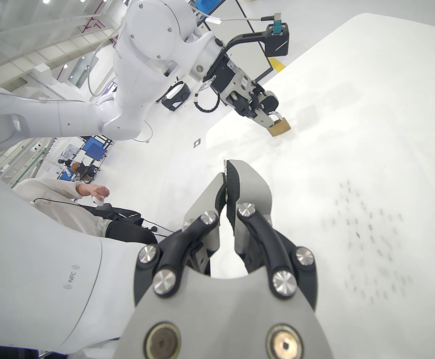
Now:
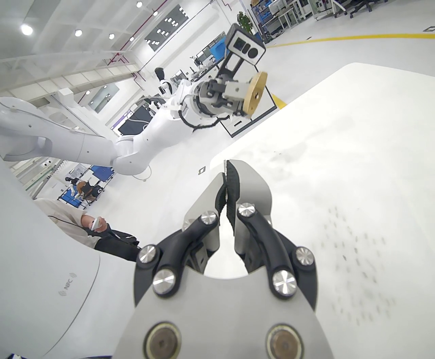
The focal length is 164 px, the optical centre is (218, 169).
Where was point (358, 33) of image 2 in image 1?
out of view
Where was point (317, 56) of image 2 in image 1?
[317, 8]
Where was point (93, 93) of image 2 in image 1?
[71, 66]
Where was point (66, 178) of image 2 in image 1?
[59, 161]
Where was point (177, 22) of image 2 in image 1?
out of view
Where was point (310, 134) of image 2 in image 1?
[317, 98]
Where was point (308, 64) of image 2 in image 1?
[307, 17]
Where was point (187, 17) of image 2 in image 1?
out of view
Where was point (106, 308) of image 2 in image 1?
[115, 294]
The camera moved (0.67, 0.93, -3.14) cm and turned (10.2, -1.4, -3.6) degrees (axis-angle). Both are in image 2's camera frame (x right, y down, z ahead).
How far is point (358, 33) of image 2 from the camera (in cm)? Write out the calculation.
Same point in image 1: out of view, so can't triangulate
Estimated depth ≈ 205.5 cm
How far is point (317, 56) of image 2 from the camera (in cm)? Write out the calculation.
Same point in image 1: (317, 8)
Lens distortion: too large to triangulate
Estimated depth ≈ 238.2 cm
